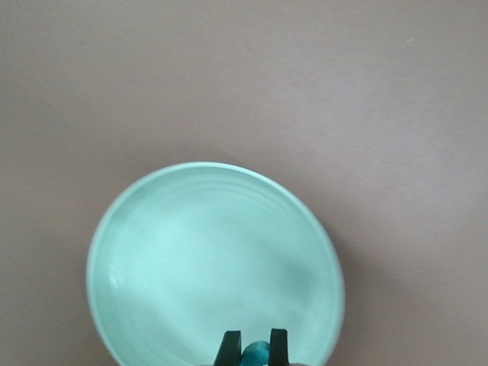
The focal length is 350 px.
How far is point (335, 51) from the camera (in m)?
0.251
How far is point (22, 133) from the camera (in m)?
0.293
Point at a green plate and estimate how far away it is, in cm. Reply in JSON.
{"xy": [206, 250], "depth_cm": 28.1}
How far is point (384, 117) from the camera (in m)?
0.253
